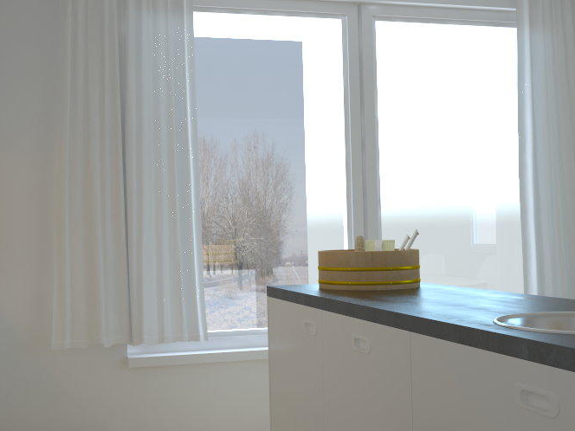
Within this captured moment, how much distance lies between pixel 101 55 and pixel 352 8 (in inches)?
58.1

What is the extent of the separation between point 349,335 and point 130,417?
200 cm

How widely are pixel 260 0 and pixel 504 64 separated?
157cm

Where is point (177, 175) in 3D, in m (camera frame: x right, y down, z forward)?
(-0.57, -0.21, 3.90)

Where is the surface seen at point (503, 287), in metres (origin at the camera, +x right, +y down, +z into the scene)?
(1.28, 0.43, 4.69)

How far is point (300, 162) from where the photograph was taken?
14.1 feet

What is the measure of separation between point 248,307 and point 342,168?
95 centimetres

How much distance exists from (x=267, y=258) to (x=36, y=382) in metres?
1.37

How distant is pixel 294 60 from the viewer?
4.31 m

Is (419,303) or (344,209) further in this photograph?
(344,209)

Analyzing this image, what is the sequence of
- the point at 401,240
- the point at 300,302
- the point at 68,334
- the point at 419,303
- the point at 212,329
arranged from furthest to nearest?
the point at 401,240 → the point at 212,329 → the point at 68,334 → the point at 300,302 → the point at 419,303

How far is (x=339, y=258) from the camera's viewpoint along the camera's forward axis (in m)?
2.78

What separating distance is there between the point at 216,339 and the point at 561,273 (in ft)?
6.71

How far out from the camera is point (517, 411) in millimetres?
1507

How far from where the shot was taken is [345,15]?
440 centimetres

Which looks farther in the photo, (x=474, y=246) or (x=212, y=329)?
(x=474, y=246)

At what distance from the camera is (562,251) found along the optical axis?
458cm

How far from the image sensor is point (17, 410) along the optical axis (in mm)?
3699

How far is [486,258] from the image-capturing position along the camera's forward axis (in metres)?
4.66

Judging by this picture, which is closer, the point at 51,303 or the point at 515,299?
the point at 515,299

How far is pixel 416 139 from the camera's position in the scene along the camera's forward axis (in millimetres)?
4538

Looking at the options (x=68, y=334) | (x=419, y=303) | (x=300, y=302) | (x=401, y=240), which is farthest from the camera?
(x=401, y=240)

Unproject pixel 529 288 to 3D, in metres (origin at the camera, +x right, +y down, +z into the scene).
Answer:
(1.39, 0.42, 4.57)
